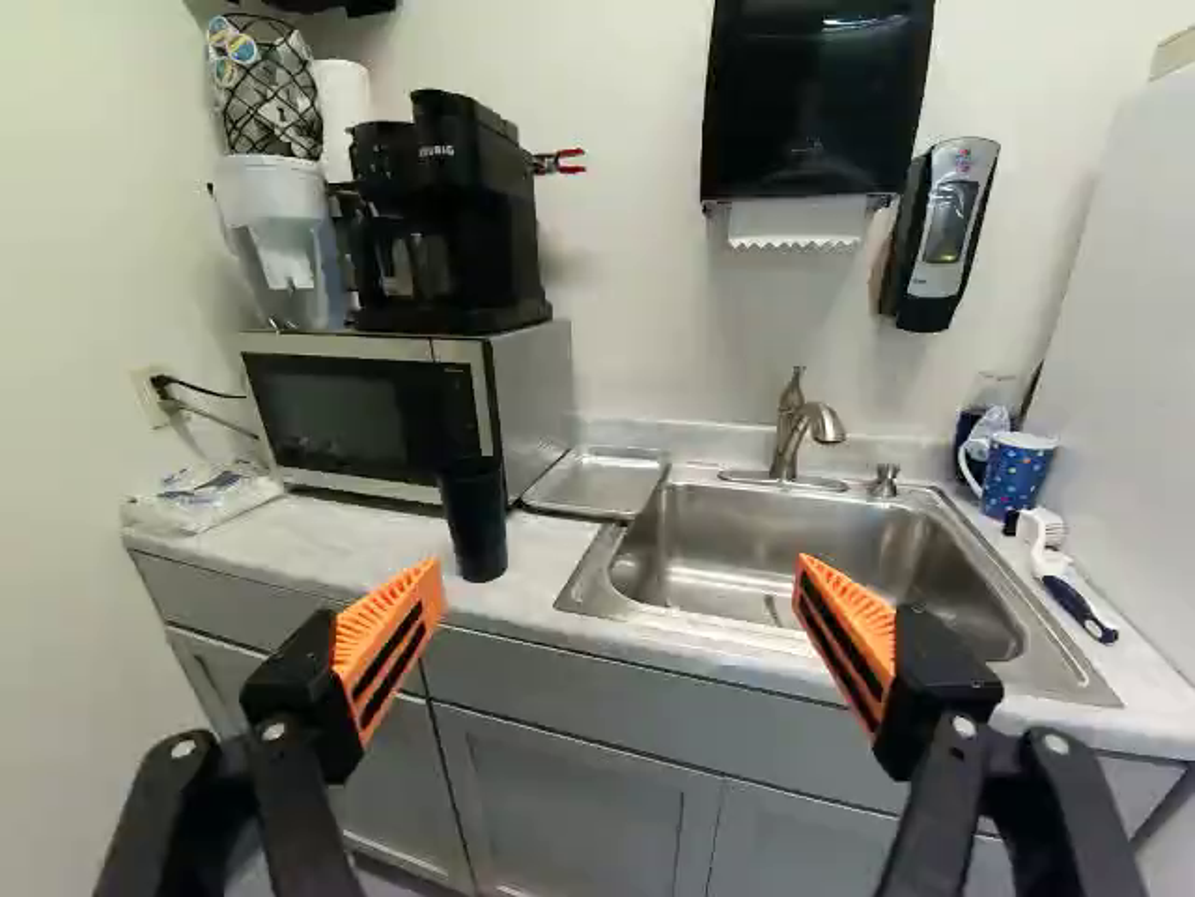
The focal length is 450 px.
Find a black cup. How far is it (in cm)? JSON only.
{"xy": [477, 527], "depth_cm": 61.1}
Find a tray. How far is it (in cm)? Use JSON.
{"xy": [598, 484], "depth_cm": 94.2}
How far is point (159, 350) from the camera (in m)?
0.80
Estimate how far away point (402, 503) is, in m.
0.86
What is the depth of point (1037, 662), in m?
0.49
